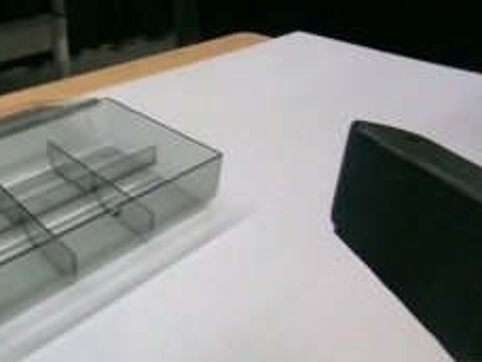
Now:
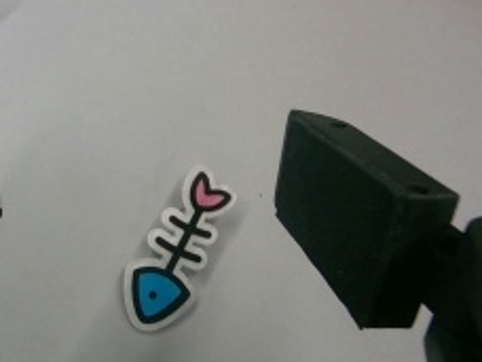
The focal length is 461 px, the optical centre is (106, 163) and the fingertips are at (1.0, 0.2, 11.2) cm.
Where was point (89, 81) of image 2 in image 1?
[300, 285]
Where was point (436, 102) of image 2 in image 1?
out of view
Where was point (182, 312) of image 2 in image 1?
out of view
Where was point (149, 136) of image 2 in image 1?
[350, 338]
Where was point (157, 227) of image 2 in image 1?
out of view
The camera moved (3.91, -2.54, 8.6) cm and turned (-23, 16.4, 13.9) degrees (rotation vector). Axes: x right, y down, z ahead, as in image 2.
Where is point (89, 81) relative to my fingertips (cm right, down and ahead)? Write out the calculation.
Same point in image 1: (300, 285)
Lens distortion: small
Without the rotation = (300, 285) rotated by (23, -16.4, -13.9) degrees = (156, 65)
Disparity in x = 156 - 89 = 67 px
Pixels from centre = 156 - 106 = 50 px
Depth = (focal length * move right - pixels from centre * move ahead) / disparity = (461 * 3.91 - 50 * 8.6) / 67 = (1802.51 - 430) / 67 = 1372.51 / 67 = 20.5 cm
Right of the camera = (x - centre x) * depth / focal length = (89 - 106) * 20.5 / 461 = -0.8 cm
Down from the camera = (y - centre y) * depth / focal length = (81 - 163) * 20.5 / 461 = -3.6 cm
From the fingertips = (right, down, depth) - fingertips = (-0.8, -3.6, 20.5) - (1.0, 0.2, 11.2) = (-1.8, -3.8, 9.3) cm
Between the fingers? no
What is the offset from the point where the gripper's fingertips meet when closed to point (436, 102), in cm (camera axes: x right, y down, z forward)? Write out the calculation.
Same point in image 1: out of view, so can't triangulate
Estimated depth ≈ 18.8 cm
Right of the camera = (x - centre x) * depth / focal length = (436 - 106) * 18.8 / 461 = 13.5 cm
Down from the camera = (y - centre y) * depth / focal length = (102 - 163) * 18.8 / 461 = -2.5 cm
From the fingertips = (right, down, depth) - fingertips = (13.5, -2.5, 18.8) - (1.0, 0.2, 11.2) = (12.5, -2.7, 7.6) cm
Between the fingers? no
